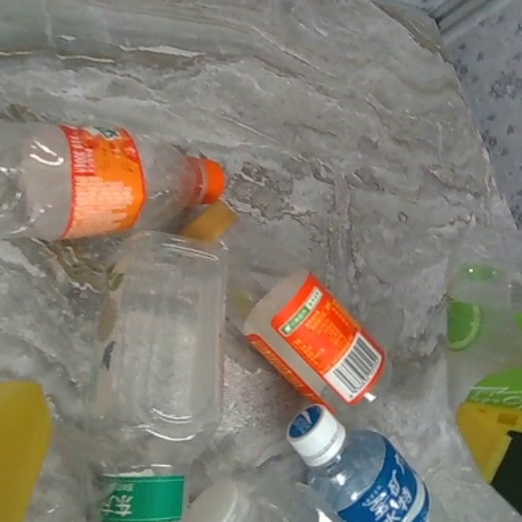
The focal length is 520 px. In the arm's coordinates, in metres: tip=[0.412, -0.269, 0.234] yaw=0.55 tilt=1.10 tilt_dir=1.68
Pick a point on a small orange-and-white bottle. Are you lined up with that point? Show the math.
Small orange-and-white bottle: at (314, 341)
Where the gripper would land, going straight down: (7, 461)
Gap right in the image ≈ 0.140 m
Gap up in the image ≈ 0.069 m
Image right, in the arm's axes = (cos(yaw), sin(yaw)) = (cos(0.55), sin(0.55)) = (0.853, 0.523)
Image up, in the arm's axes = (-sin(yaw), cos(yaw)) = (-0.523, 0.853)
Move = gap right * image right + gap up * image up = 0.140 * (0.853, 0.523) + 0.069 * (-0.523, 0.853) = (0.083, 0.132) m
Target = tip + move = (0.412, -0.269) + (0.083, 0.132) = (0.495, -0.137) m
Distance to move = sqrt(0.083^2 + 0.132^2) = 0.156 m
Lined up (within 0.02 m)? 0.156 >= 0.02, so no
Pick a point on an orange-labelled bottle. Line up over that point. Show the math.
Orange-labelled bottle: at (76, 182)
Where the gripper would land, going straight down: (7, 461)
Gap right in the image ≈ -0.012 m (measured in the arm's xy plane; from this camera angle, the point appears right of the landing spot)
Gap up in the image ≈ 0.120 m
Image right, in the arm's axes = (cos(yaw), sin(yaw)) = (cos(0.55), sin(0.55)) = (0.853, 0.523)
Image up, in the arm's axes = (-sin(yaw), cos(yaw)) = (-0.523, 0.853)
Move = gap right * image right + gap up * image up = -0.012 * (0.853, 0.523) + 0.120 * (-0.523, 0.853) = (-0.073, 0.096) m
Target = tip + move = (0.412, -0.269) + (-0.073, 0.096) = (0.339, -0.173) m
Distance to move = sqrt((-0.073)^2 + 0.096^2) = 0.121 m
Already lined up (within 0.02 m)? 0.121 >= 0.02, so no
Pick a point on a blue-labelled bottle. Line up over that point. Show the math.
Blue-labelled bottle: at (374, 493)
Where the gripper would land, going straight down: (7, 461)
Gap right in the image ≈ 0.183 m
Gap up in the image ≈ -0.012 m
Image right, in the arm's axes = (cos(yaw), sin(yaw)) = (cos(0.55), sin(0.55)) = (0.853, 0.523)
Image up, in the arm's axes = (-sin(yaw), cos(yaw)) = (-0.523, 0.853)
Move = gap right * image right + gap up * image up = 0.183 * (0.853, 0.523) + (-0.012) * (-0.523, 0.853) = (0.162, 0.085) m
Target = tip + move = (0.412, -0.269) + (0.162, 0.085) = (0.574, -0.184) m
Distance to move = sqrt(0.162^2 + 0.085^2) = 0.183 m
Already lined up (within 0.02 m)? 0.183 >= 0.02, so no
